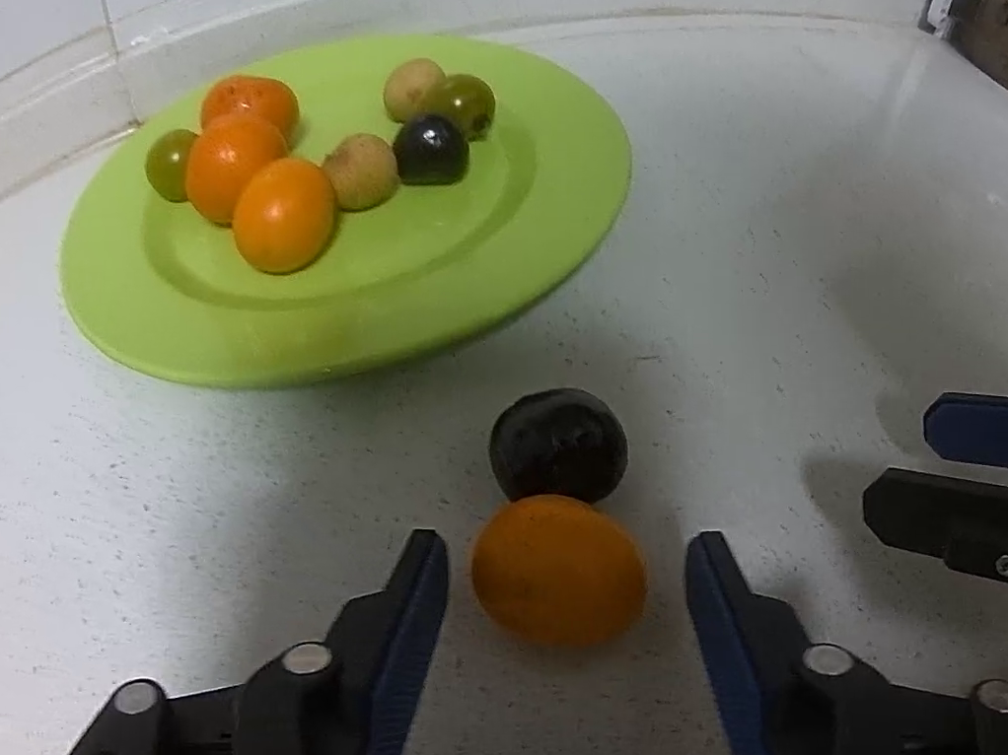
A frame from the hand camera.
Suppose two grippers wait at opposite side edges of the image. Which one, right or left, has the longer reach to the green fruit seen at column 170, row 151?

right

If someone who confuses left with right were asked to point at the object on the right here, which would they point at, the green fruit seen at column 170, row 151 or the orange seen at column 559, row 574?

the green fruit

